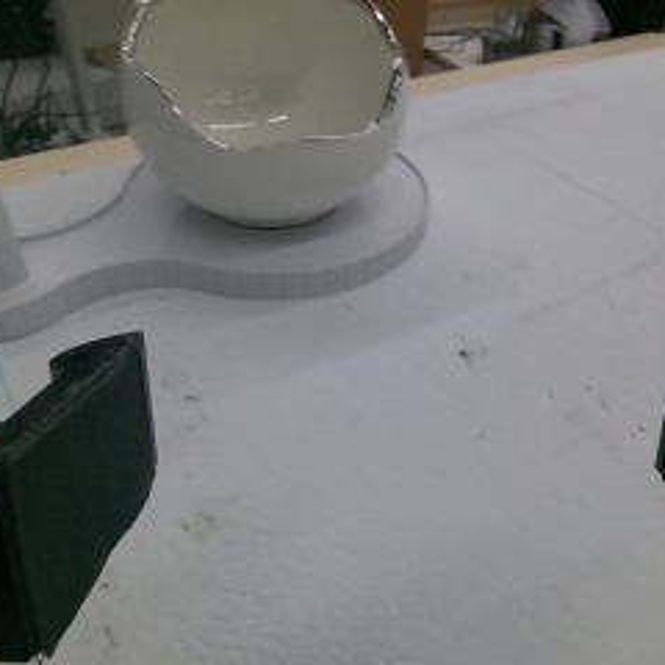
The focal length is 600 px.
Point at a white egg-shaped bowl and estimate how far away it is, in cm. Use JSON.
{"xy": [261, 78], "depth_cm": 33.0}
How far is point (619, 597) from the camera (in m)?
0.182
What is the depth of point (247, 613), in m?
0.174
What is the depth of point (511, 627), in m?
0.174
